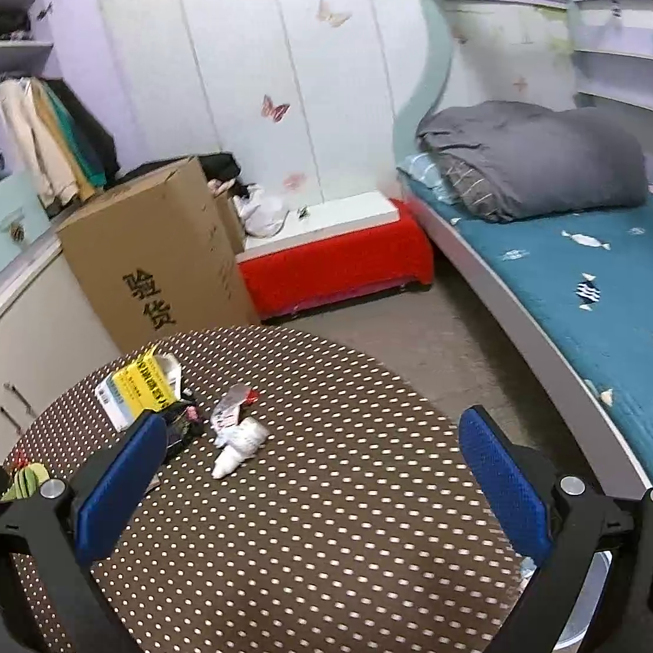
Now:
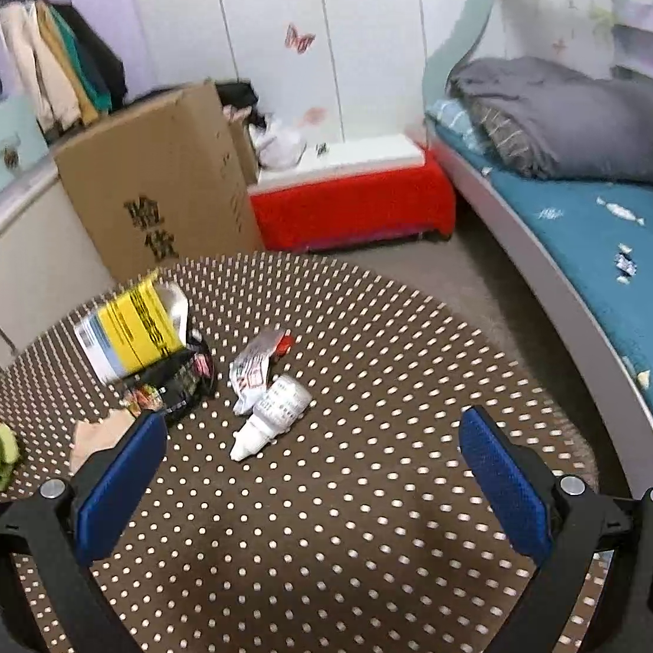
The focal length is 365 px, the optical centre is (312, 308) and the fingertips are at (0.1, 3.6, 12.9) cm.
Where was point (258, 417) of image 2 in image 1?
[231, 447]
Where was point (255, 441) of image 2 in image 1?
[229, 464]
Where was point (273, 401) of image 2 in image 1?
[240, 435]
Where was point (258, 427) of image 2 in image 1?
[230, 454]
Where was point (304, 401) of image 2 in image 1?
[263, 434]
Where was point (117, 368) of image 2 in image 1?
[128, 418]
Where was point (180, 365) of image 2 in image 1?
[176, 414]
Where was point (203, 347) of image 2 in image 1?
[192, 401]
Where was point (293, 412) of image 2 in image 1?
[255, 442]
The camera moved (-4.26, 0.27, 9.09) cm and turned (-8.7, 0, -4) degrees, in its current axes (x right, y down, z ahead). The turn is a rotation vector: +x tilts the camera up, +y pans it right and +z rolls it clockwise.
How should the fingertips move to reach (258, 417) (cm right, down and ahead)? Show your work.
Match in image 1: (231, 447)
Lens distortion: too large to triangulate
Depth by eye ≈ 20.5 cm
Right of the camera ≈ -3.2 cm
Down from the camera ≈ 6.4 cm
From the fingertips = (right, down, depth) - fingertips = (-3.2, 6.4, 20.5) - (0.1, 3.6, 12.9) = (-3.3, 2.8, 7.6) cm
Between the fingers? no
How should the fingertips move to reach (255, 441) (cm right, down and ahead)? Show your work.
Match in image 1: (229, 464)
Lens distortion: too large to triangulate
Depth by eye ≈ 20.2 cm
Right of the camera ≈ -3.4 cm
Down from the camera ≈ 7.8 cm
From the fingertips = (right, down, depth) - fingertips = (-3.4, 7.8, 20.2) - (0.1, 3.6, 12.9) = (-3.5, 4.2, 7.3) cm
Between the fingers? no
